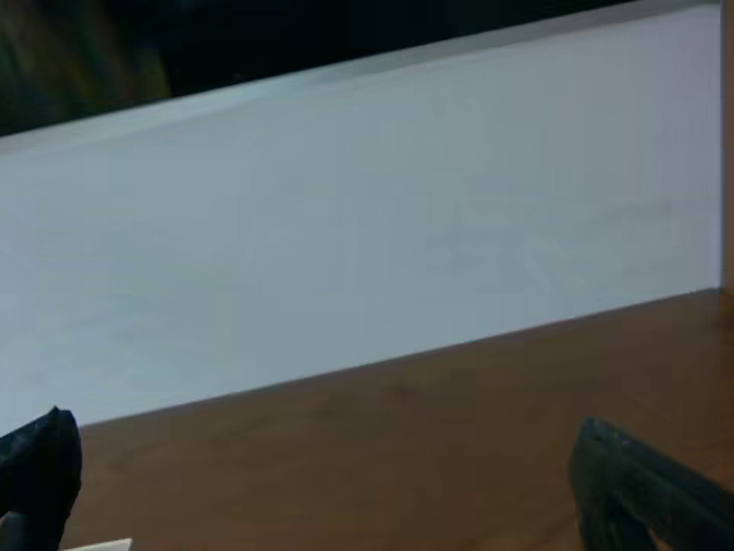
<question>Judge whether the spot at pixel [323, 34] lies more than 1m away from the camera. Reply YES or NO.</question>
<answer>NO</answer>
